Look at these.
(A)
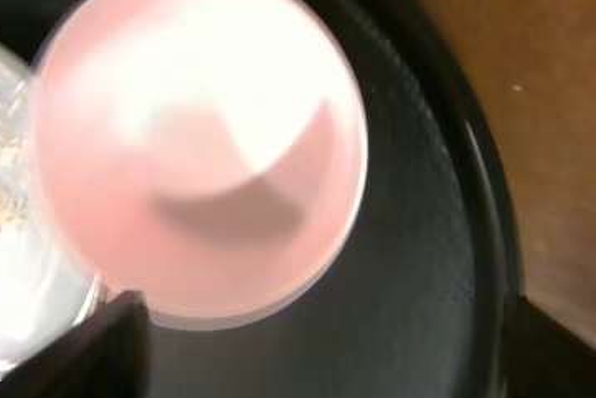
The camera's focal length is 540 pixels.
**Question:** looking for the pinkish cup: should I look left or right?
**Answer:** left

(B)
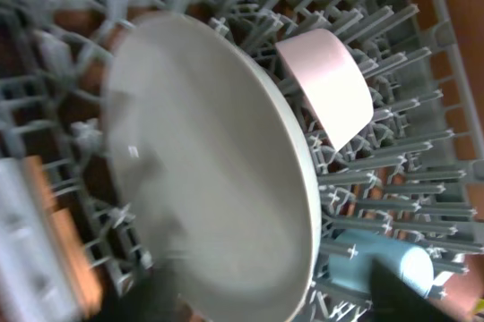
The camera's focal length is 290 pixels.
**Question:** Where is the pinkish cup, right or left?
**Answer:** right

